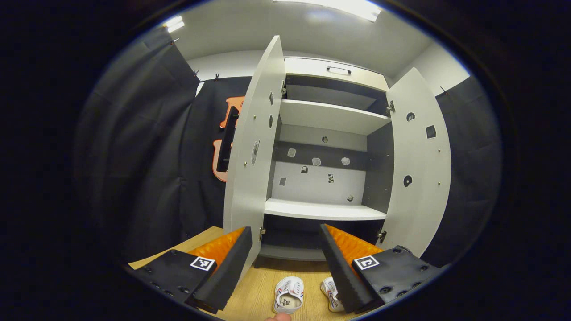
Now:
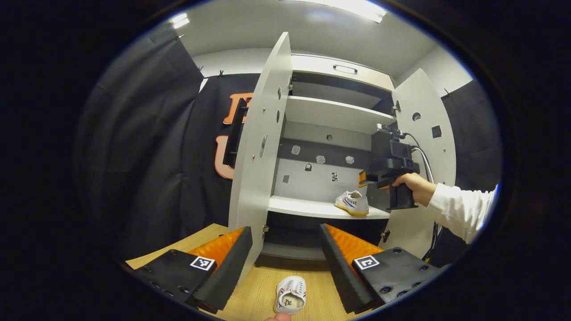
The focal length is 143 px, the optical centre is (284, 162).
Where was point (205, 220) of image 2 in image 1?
[205, 222]
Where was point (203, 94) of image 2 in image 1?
[199, 98]
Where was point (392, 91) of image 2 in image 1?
[386, 91]
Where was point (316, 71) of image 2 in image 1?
[309, 74]
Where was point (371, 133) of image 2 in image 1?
[367, 134]
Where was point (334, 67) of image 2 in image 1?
[328, 68]
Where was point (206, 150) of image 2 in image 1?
[203, 154]
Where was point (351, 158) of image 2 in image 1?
[347, 159]
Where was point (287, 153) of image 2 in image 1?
[283, 156]
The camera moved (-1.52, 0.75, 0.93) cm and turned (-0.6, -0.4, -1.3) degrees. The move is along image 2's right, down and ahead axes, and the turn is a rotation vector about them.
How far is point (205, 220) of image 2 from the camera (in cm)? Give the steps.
In image 1: (205, 222)
Lens distortion: too large to triangulate
Estimated depth: about 90.6 cm
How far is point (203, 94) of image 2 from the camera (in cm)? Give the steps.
In image 1: (199, 98)
Lens distortion: too large to triangulate
Estimated depth: about 93.7 cm
